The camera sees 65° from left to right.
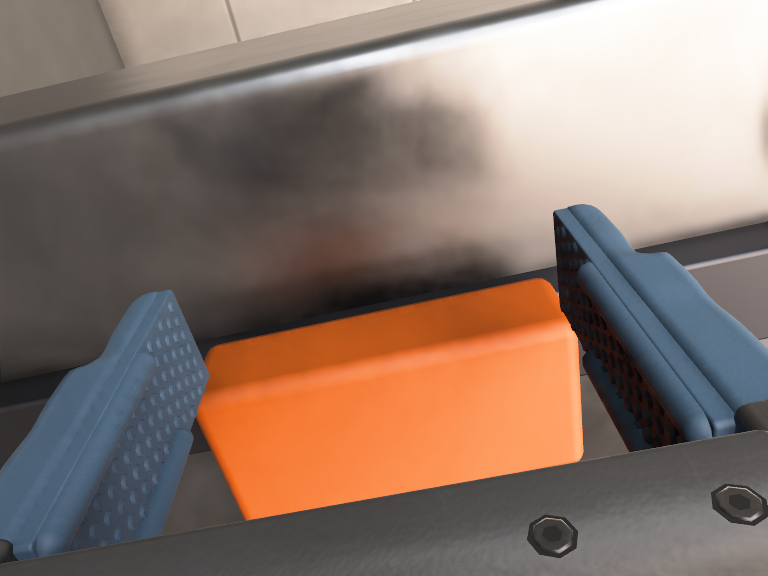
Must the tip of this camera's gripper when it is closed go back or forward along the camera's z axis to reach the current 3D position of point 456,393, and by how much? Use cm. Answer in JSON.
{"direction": "forward", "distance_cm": 3.0}

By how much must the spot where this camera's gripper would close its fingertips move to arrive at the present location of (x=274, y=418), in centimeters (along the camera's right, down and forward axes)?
(-3.0, 3.8, 3.0)

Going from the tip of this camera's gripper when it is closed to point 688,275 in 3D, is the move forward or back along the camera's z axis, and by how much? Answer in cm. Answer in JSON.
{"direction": "back", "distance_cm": 4.6}

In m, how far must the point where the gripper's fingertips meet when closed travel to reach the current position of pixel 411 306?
0.048

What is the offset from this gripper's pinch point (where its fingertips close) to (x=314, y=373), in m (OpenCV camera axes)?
(-0.017, 0.023, 0.026)

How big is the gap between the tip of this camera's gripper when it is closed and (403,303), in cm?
6.9

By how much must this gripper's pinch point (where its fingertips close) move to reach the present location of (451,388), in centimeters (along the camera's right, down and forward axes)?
(2.4, 2.8, 2.9)

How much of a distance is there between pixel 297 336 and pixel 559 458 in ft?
0.316

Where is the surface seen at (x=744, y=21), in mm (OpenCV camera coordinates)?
(111, -82, 184)

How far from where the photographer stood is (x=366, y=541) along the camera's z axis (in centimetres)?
6.2

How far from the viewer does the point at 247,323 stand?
0.740 ft

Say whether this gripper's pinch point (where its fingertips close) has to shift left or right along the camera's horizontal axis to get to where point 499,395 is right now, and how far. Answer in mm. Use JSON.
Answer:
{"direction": "right", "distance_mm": 39}

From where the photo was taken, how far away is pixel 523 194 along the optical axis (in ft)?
0.681

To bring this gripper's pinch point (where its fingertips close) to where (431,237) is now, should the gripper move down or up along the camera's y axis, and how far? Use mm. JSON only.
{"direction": "up", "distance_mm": 20}

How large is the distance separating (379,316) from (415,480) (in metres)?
0.056

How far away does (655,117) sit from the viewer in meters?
0.197

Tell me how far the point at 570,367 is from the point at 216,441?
4.38 inches

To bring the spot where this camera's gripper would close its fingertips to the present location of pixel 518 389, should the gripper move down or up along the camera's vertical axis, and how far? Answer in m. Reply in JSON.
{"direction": "down", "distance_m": 0.029}

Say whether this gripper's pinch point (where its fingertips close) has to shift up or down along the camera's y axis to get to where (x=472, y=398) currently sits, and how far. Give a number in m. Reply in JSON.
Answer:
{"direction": "down", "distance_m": 0.032}

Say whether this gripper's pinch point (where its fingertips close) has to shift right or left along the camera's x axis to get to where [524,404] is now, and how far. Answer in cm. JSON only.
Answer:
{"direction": "right", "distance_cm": 4.7}
